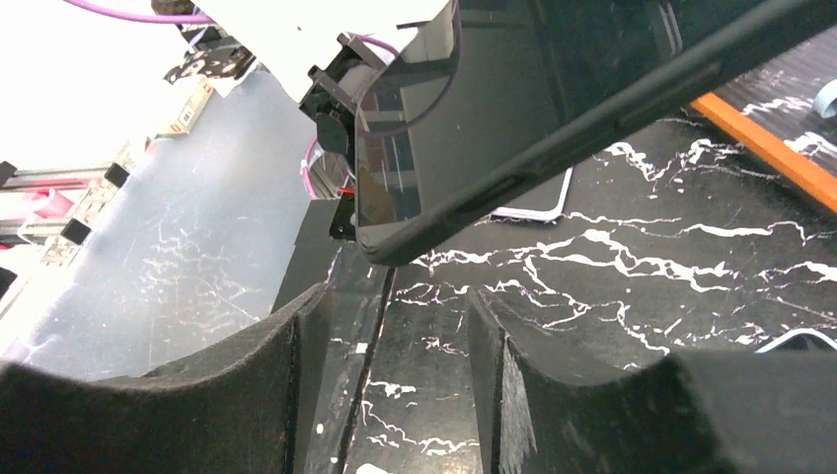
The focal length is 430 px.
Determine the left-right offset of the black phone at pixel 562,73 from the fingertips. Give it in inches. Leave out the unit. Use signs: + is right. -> +1.5
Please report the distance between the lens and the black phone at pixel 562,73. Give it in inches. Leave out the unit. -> 3.6
